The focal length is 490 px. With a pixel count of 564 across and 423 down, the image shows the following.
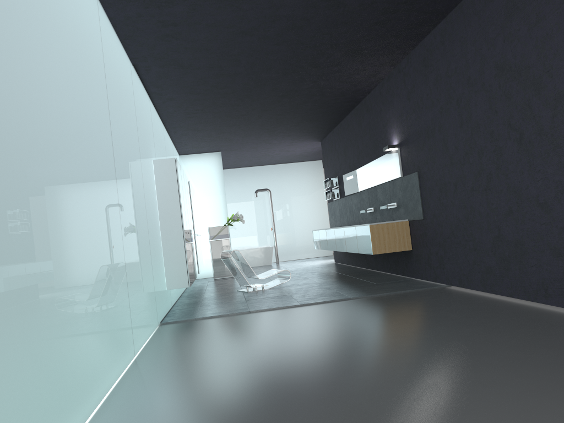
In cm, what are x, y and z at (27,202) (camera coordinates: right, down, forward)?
(-138, -11, 266)

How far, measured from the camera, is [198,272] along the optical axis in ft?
38.1

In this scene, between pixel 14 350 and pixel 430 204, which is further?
pixel 430 204

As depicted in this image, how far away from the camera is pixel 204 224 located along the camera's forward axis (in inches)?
580

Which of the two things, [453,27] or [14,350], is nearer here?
[14,350]

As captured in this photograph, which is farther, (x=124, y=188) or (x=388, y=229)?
(x=388, y=229)

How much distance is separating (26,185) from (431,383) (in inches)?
109

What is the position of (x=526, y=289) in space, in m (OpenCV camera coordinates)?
(2.79, 0.77, 5.57)

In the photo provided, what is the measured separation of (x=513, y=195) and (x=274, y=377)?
361cm

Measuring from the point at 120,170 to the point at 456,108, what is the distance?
4.49 metres

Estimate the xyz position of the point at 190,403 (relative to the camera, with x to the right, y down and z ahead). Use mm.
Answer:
(-640, 1266, 3410)

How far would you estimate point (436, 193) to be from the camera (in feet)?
24.9

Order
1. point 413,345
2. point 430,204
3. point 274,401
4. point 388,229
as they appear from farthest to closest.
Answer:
point 388,229, point 430,204, point 413,345, point 274,401

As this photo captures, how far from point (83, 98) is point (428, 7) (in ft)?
15.0

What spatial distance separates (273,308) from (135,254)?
2384mm

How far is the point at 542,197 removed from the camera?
5.12 meters

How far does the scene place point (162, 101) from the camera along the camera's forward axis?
29.9 ft

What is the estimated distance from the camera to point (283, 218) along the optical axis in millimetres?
18905

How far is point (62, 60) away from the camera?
3609mm

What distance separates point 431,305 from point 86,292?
4.17m

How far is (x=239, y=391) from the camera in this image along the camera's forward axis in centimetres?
356

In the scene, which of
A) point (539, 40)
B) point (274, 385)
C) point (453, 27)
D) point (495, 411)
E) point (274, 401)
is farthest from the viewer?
point (453, 27)

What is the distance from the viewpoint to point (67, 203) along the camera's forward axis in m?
3.35
